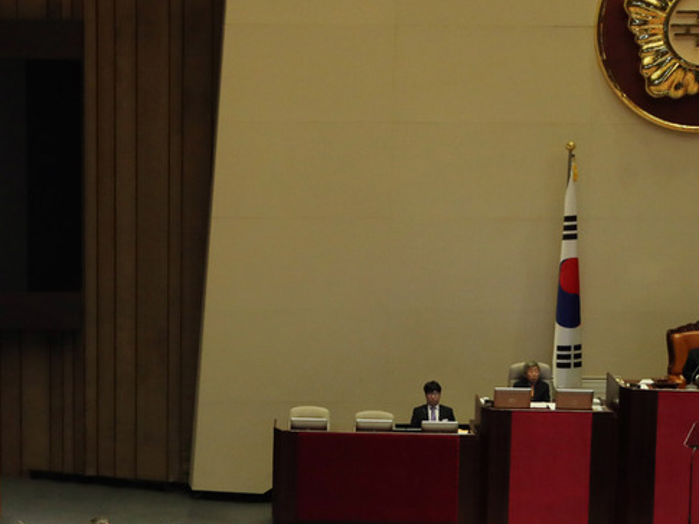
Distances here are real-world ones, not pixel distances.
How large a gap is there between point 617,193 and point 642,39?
1490mm

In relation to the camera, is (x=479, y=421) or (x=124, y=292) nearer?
(x=479, y=421)

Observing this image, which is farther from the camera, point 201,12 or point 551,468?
point 201,12

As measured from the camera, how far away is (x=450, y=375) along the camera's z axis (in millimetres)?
13297

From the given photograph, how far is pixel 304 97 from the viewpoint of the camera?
42.7ft

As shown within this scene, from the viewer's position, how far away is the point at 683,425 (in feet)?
36.7

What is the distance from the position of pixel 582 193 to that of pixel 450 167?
1315 millimetres

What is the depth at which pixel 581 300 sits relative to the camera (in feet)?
43.5

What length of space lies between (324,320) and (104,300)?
97.8 inches

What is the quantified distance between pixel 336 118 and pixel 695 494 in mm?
4879

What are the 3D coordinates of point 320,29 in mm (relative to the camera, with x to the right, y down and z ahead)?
(-288, -2282, 12967)

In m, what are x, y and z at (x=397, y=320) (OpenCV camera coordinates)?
(0.47, 0.59, 13.23)

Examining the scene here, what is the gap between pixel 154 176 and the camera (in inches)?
545

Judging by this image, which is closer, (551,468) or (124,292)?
(551,468)

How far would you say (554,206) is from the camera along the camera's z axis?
13.2 meters

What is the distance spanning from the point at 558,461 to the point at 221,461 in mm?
3698

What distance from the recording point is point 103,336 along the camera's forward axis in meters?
14.0

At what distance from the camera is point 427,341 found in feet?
43.5

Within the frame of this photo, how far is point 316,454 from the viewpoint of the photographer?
37.6 feet

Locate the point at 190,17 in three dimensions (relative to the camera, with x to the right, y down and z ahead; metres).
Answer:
(-1.67, -2.57, 13.77)

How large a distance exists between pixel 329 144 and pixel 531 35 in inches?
87.3
